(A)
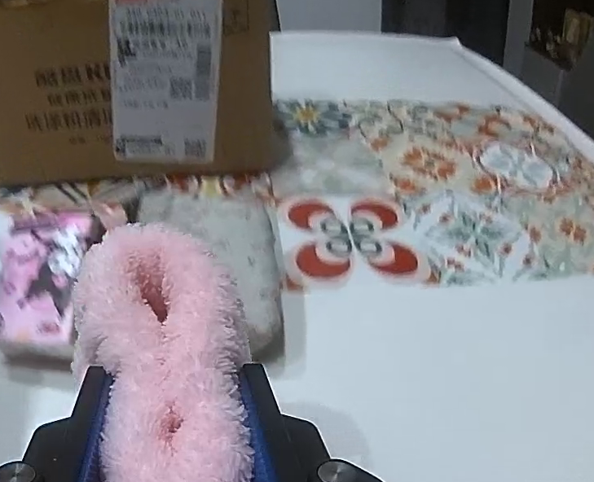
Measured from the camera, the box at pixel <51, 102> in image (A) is 32 centimeters away.
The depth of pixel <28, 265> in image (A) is 22 centimeters.
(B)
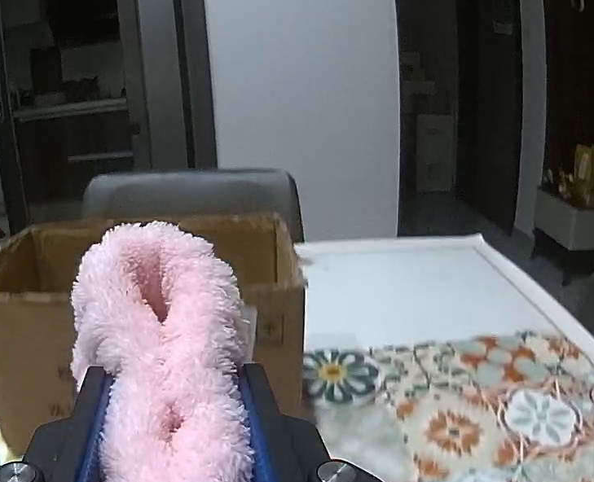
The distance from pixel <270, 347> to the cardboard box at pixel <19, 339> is 17 centimeters.
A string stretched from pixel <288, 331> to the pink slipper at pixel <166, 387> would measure 21 centimeters.
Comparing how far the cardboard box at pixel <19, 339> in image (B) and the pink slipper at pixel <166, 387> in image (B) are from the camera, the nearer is the pink slipper.
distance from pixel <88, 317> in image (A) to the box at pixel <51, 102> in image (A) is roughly 26 centimeters
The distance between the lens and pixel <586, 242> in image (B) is 217 centimeters.
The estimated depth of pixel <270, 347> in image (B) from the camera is 31 centimeters.
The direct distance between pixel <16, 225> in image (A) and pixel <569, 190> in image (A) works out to 42 centimeters.
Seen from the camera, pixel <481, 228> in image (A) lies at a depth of 34 centimeters.
